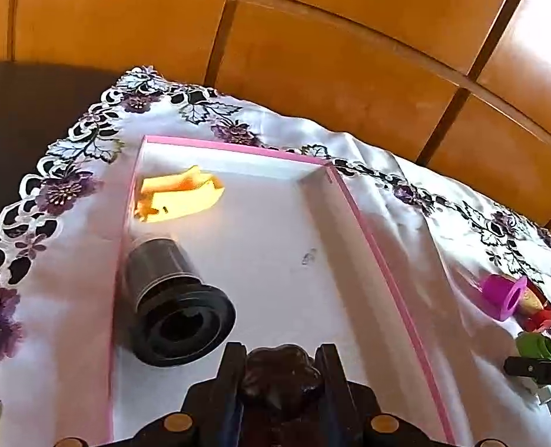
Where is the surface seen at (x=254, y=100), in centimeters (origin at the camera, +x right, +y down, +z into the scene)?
(-3.3, -19.4, 54.6)

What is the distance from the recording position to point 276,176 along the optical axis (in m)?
0.361

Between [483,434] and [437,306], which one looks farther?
[437,306]

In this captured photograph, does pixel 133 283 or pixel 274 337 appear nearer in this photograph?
pixel 133 283

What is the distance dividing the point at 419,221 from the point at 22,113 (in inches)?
19.48

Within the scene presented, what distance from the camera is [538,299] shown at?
0.351m

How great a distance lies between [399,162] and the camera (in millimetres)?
517

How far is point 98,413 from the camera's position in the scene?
0.156 meters

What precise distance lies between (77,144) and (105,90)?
14.5 cm

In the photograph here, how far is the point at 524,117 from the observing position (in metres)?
0.518

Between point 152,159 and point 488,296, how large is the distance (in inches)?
14.81

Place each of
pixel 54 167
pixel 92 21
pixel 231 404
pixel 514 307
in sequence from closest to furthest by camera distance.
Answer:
pixel 231 404 → pixel 54 167 → pixel 514 307 → pixel 92 21

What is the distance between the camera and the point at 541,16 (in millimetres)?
395

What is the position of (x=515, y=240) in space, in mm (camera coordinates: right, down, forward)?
(382, 18, 486)

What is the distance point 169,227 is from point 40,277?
105 millimetres

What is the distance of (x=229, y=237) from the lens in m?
0.281

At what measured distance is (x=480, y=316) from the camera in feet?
1.063

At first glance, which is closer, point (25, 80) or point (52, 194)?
point (52, 194)

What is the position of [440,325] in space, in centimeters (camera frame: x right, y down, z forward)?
(14.7, 8.8, 28.9)

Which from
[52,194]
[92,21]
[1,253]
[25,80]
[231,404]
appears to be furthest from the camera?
[92,21]

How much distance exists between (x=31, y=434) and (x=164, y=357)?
0.294 feet

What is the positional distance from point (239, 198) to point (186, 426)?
258mm

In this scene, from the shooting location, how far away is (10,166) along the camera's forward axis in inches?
10.76
